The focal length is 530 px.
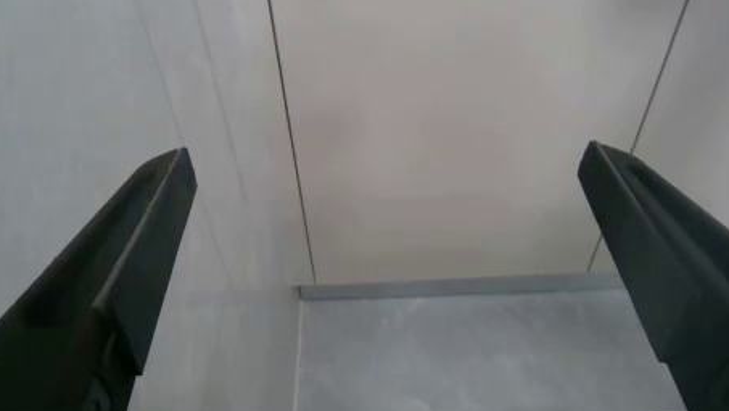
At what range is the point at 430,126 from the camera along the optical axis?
56.7cm

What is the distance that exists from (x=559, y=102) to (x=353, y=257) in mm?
336

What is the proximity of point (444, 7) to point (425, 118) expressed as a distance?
0.406ft

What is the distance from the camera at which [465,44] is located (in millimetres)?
500

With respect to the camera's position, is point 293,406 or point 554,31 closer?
point 554,31

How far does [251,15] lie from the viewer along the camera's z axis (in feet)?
1.572

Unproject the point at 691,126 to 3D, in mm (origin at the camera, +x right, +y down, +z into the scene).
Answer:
(378, -92, 610)

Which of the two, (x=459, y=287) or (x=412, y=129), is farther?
(x=459, y=287)

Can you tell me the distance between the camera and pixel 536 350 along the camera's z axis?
795 millimetres

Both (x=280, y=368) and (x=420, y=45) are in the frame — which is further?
(x=280, y=368)

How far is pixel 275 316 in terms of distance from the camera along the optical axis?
62.9 centimetres

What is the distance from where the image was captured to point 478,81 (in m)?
0.530

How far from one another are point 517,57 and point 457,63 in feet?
0.191

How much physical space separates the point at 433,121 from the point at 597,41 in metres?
0.175

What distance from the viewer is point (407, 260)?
744 millimetres

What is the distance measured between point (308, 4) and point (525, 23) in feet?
0.662

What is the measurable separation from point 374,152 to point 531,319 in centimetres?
41.7

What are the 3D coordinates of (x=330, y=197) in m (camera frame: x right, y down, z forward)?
(-0.041, -0.010, 0.640)

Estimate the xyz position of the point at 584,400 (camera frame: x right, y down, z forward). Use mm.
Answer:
(305, 269, 742)

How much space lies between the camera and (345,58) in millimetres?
505

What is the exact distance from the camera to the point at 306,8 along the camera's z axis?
0.467m
